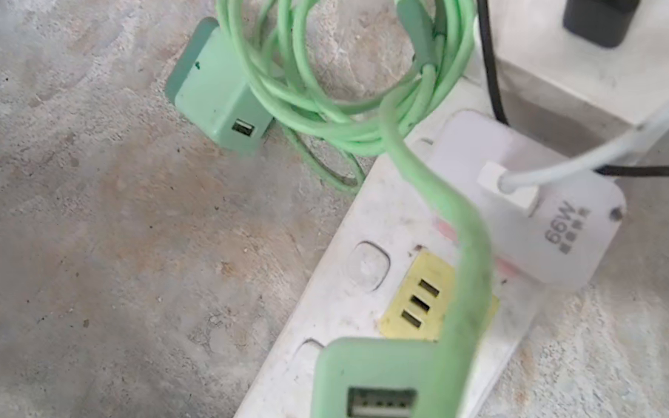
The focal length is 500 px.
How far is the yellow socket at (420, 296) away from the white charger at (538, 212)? 0.073 m
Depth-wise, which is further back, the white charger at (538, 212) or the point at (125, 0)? The point at (125, 0)
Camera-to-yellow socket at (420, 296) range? 0.189 m
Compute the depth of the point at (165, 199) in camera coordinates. 0.270 m
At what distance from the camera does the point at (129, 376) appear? 0.269 m
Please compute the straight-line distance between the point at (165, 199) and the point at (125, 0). 0.111 m
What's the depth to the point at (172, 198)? 0.268 m
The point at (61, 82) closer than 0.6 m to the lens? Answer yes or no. Yes
